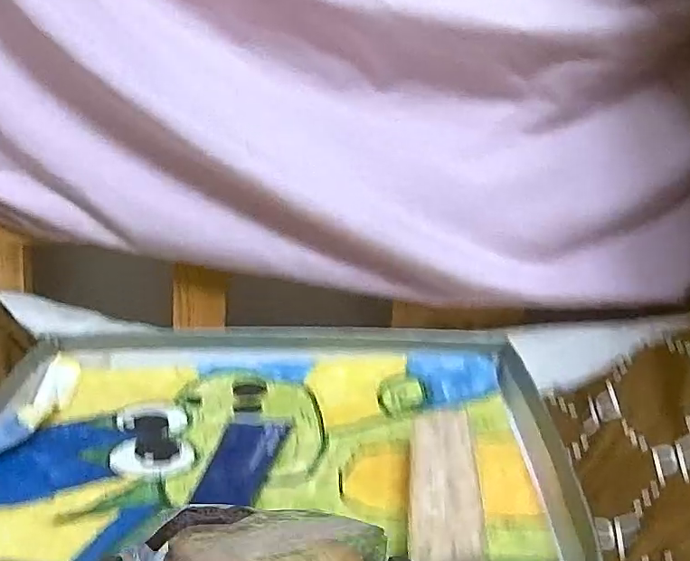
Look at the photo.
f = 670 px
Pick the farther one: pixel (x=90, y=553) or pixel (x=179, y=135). pixel (x=179, y=135)
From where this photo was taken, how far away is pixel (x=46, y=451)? 15.5 inches
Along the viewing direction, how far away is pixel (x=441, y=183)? 21.5 inches
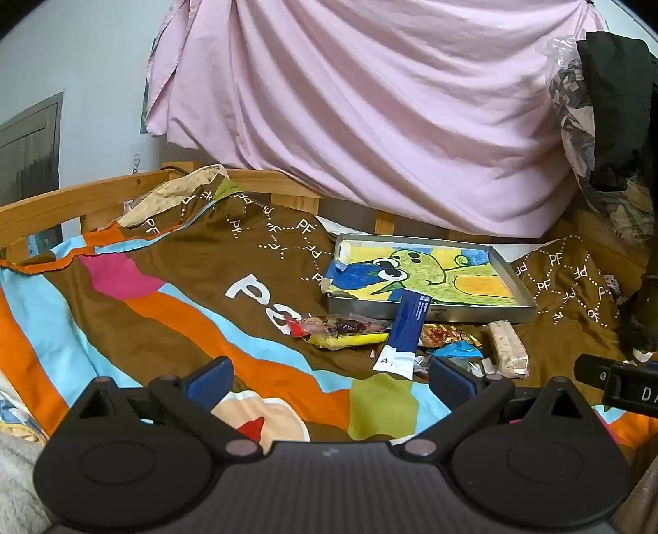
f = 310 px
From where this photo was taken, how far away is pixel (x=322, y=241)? 24.3 inches
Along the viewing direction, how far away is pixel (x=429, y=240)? 25.4 inches
